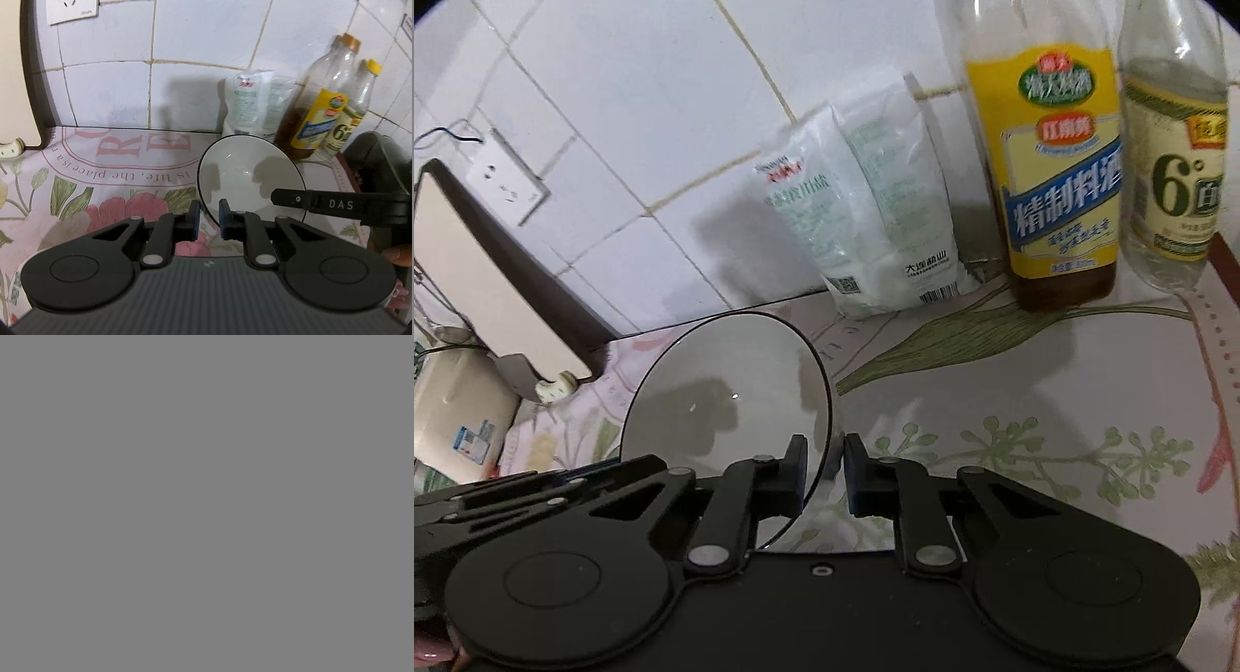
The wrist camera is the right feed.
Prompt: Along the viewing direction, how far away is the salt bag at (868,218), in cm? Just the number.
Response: 21.2

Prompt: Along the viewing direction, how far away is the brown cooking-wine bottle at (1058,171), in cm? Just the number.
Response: 13.8

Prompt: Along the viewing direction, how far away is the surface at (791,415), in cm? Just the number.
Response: 17.5

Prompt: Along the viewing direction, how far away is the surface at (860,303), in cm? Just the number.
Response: 25.3

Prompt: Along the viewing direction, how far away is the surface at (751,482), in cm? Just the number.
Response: 8.5

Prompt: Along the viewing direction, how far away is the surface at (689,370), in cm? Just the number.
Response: 18.5

